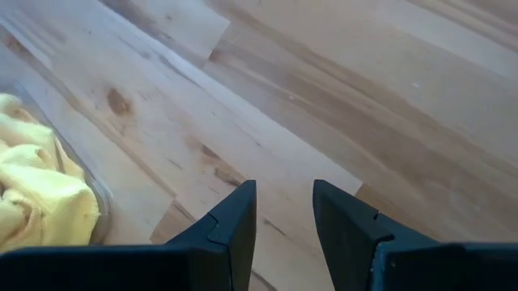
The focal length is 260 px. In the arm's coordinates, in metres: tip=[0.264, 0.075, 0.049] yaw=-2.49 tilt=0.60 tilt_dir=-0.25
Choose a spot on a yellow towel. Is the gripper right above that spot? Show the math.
Yellow towel: pixel (49, 207)
Going straight down, the gripper lands at: (319, 185)
Offset right in the image ≈ -0.173 m
Offset up in the image ≈ -0.017 m
Image right, in the arm's axes = (cos(yaw), sin(yaw)) = (cos(-2.49), sin(-2.49)) = (-0.795, -0.606)
Image up, in the arm's axes = (-sin(yaw), cos(yaw)) = (0.606, -0.795)
Move = offset right × image right + offset up × image up = -0.173 × (-0.795, -0.606) + (-0.017) × (0.606, -0.795) = (0.127, 0.118) m
Target = tip + move = (0.264, 0.075) + (0.127, 0.118) = (0.391, 0.193) m
Distance to move = √(0.127² + 0.118²) = 0.173 m
Lined up (within 0.02 m)? 0.173 ≥ 0.02, so no
